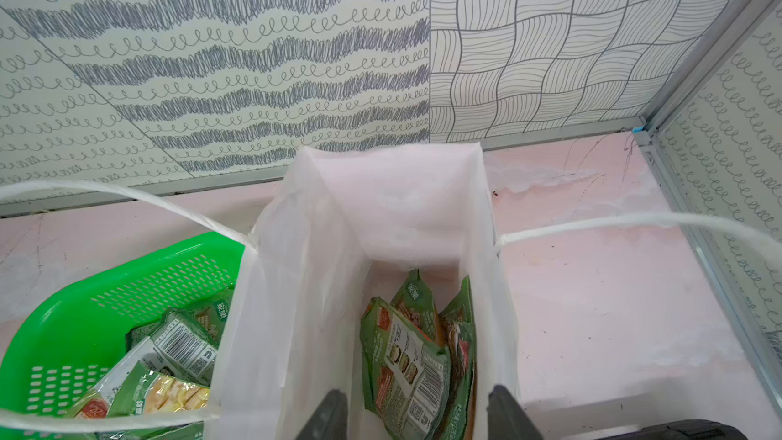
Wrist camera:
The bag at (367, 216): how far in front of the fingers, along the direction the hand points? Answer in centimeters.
18.7
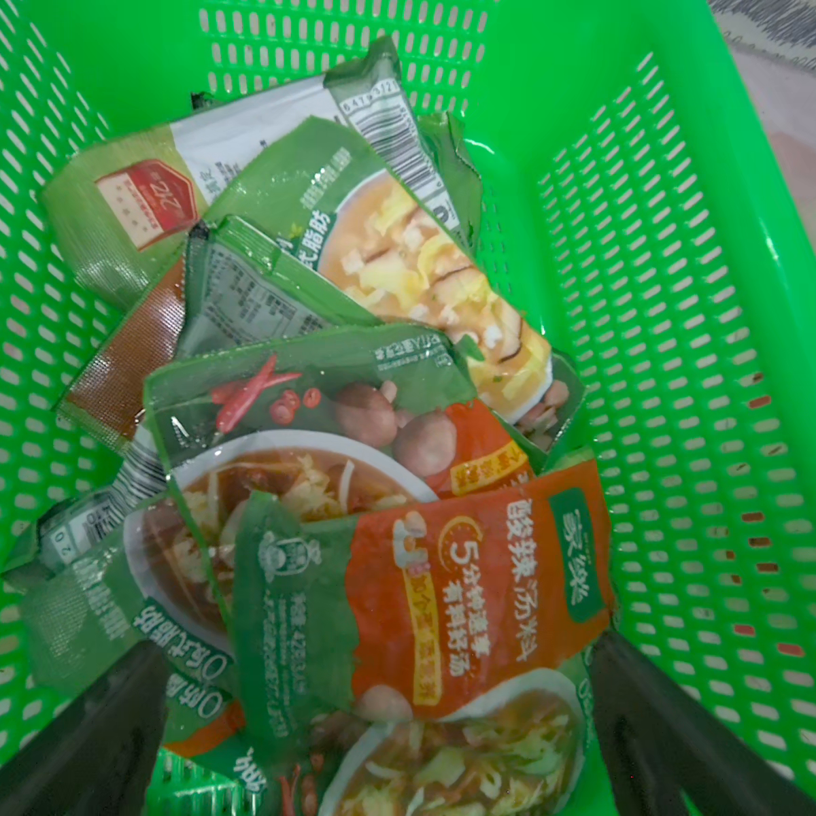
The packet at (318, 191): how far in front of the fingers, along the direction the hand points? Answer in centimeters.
9.9
